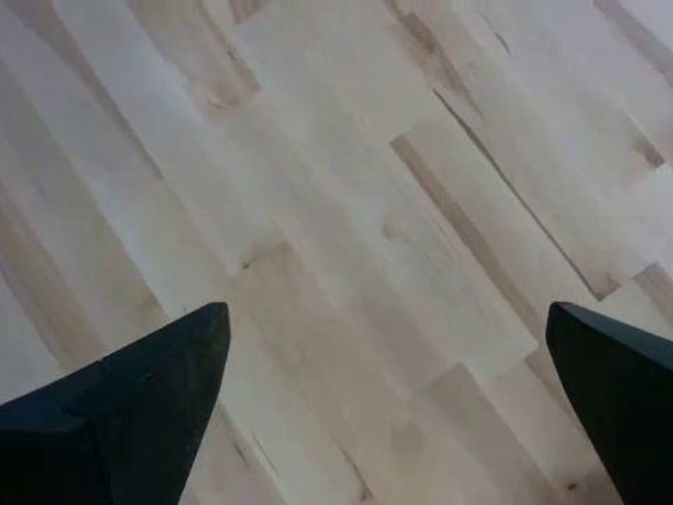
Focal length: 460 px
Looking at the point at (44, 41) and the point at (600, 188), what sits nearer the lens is the point at (600, 188).
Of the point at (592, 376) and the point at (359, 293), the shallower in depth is the point at (592, 376).
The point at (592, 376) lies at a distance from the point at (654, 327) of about 22 centimeters.
